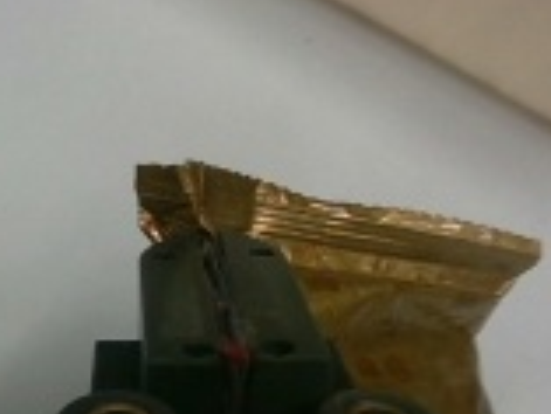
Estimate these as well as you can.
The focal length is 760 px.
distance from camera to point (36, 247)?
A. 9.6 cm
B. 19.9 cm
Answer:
B. 19.9 cm
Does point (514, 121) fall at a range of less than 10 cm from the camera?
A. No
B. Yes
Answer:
A. No
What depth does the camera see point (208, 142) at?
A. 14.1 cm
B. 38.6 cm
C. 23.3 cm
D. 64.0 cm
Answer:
C. 23.3 cm
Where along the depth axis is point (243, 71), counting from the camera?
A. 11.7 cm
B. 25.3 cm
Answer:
B. 25.3 cm
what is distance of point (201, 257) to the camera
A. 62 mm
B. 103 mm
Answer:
B. 103 mm
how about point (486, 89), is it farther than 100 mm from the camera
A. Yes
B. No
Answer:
A. Yes
